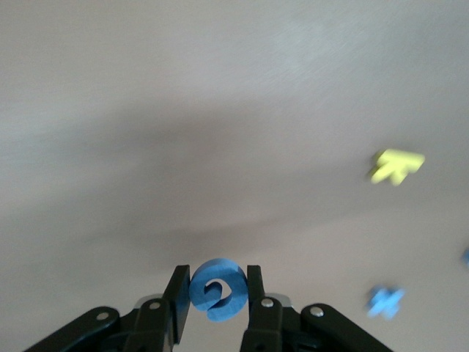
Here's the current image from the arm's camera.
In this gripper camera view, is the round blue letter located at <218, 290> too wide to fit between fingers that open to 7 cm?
no
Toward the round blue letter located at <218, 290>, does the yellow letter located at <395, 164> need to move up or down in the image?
down
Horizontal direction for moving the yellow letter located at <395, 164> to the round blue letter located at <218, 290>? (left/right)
left
